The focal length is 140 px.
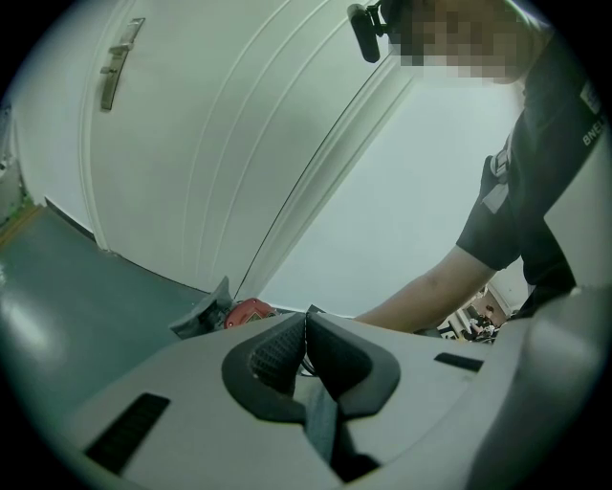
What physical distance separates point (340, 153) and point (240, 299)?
99.2 cm

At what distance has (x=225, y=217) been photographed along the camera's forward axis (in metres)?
0.496

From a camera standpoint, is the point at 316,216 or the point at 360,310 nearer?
the point at 316,216

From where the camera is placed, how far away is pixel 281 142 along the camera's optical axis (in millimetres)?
356

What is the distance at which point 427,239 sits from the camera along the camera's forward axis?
2.062ft

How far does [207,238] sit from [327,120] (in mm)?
622

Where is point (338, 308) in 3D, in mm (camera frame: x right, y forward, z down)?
(240, 1021, 488)

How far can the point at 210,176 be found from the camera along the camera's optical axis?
1.286 feet

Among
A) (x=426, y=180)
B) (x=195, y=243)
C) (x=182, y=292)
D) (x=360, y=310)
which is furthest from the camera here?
(x=360, y=310)

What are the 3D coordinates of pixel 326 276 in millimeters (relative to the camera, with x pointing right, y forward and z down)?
(106, 738, 167)

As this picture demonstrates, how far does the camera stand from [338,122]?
0.324 meters

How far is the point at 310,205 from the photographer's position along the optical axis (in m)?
0.473

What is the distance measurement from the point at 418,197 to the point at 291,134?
1.713 ft

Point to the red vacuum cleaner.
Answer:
(249, 310)

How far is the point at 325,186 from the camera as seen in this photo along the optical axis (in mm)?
432

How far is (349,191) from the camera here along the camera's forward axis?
0.455m

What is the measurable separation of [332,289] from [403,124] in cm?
83.0

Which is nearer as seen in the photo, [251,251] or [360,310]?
[251,251]
